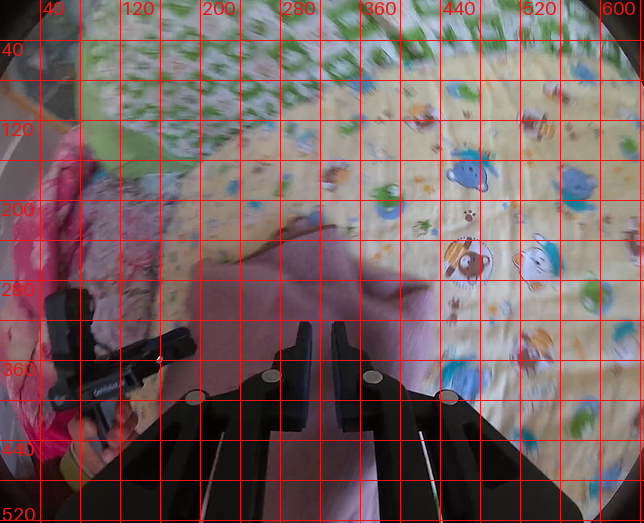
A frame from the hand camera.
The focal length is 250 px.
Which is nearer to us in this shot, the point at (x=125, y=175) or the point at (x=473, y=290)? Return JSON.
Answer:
{"result": "point at (x=473, y=290)"}
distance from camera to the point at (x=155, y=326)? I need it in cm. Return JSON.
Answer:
{"result_cm": 41}
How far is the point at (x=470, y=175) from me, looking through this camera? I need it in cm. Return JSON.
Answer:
{"result_cm": 13}
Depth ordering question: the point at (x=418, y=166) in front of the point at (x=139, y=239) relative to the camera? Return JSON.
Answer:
{"result": true}
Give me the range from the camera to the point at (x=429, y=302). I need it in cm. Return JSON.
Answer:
{"result_cm": 14}
